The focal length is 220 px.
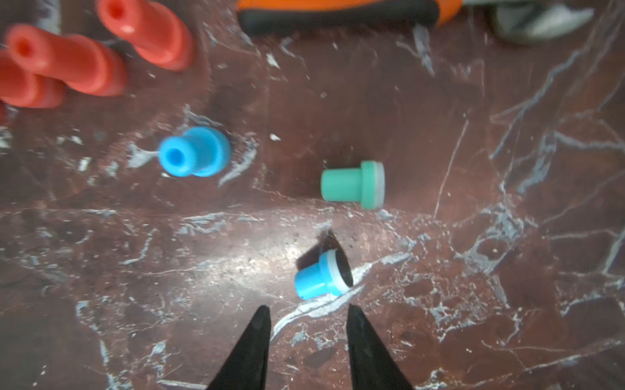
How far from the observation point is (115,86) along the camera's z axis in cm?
12.3

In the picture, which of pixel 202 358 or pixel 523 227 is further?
pixel 202 358

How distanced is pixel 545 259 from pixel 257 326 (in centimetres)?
20.4

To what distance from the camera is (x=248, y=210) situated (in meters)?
0.15

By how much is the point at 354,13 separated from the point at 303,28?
0.03 metres

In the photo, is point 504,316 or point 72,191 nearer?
point 72,191

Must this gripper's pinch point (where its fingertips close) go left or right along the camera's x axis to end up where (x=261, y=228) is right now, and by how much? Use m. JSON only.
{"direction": "left", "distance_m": 0.033}

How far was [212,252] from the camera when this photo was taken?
15.5 cm

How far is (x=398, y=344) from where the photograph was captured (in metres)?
0.17

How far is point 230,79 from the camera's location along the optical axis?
0.423ft

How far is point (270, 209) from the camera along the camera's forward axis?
148mm

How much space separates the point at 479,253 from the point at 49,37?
26.2 centimetres

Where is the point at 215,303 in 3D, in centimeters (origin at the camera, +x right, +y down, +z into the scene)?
(-7.0, 7.9, 16.5)

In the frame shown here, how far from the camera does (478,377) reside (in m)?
0.18

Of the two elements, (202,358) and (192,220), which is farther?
(202,358)

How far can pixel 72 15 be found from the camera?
0.12m

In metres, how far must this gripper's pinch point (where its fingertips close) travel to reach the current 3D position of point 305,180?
0.07

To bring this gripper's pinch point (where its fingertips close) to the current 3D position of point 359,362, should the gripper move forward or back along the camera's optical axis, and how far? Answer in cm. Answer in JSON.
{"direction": "back", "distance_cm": 2.2}

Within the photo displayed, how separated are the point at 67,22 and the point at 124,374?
23.8 centimetres

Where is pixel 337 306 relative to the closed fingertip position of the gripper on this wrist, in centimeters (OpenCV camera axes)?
(2.2, 3.1, 7.1)

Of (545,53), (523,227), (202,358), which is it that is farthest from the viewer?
(202,358)

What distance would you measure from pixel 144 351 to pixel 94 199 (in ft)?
0.39

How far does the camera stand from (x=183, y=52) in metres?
0.12

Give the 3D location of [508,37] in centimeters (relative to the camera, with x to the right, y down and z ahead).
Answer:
(11.0, -7.9, 12.0)

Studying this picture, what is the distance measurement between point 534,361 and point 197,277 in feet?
0.90

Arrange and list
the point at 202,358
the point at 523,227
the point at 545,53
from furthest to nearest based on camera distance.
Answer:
the point at 202,358, the point at 523,227, the point at 545,53

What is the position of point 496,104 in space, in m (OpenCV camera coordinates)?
(0.115, -0.049, 0.133)
